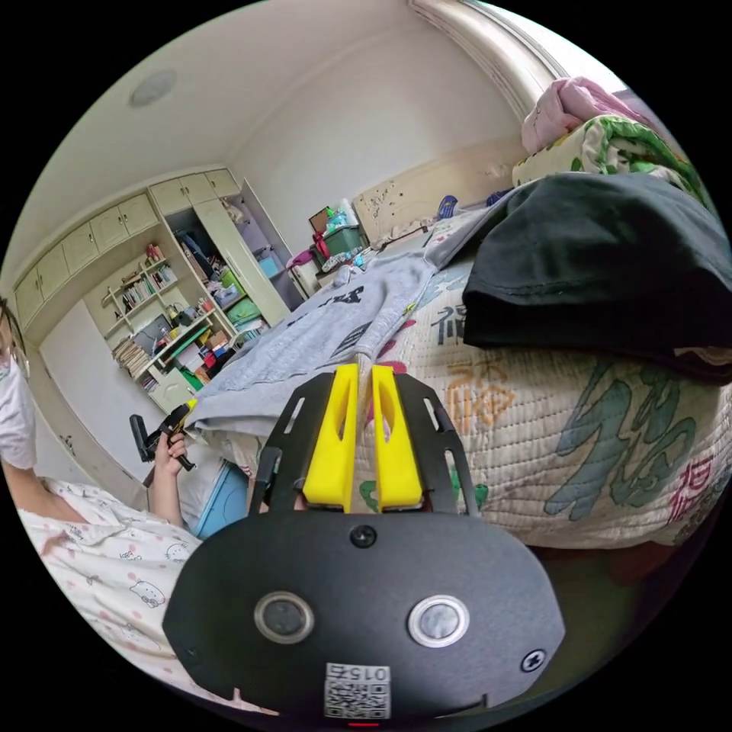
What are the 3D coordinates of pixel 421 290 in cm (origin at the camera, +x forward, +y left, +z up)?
(46.4, -12.6, 18.4)

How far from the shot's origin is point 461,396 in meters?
0.229

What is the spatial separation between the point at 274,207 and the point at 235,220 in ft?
2.484

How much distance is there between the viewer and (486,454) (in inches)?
7.27

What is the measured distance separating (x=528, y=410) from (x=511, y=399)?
0.075ft

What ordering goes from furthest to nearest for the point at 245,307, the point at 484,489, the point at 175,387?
the point at 245,307
the point at 175,387
the point at 484,489

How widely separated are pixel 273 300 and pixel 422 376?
12.749 feet

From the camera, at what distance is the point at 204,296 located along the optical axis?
2.620m

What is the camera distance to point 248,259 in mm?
3125

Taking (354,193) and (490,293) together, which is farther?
(354,193)

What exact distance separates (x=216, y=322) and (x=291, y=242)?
192.5cm

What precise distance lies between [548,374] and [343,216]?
3.421 m

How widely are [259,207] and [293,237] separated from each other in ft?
3.089

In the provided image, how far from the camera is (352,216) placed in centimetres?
273.8

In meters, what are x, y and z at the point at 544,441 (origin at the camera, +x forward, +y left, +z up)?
(0.155, -0.167, -0.066)

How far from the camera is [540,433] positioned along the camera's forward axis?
159mm

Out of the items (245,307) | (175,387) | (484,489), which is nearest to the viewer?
(484,489)

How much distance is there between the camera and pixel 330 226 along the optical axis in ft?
8.788

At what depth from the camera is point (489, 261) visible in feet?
0.715

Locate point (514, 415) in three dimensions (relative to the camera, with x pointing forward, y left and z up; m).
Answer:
(0.184, -0.148, -0.043)

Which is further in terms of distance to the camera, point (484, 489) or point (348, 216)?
point (348, 216)

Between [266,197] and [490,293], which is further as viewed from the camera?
[266,197]

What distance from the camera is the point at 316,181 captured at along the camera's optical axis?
2534 mm
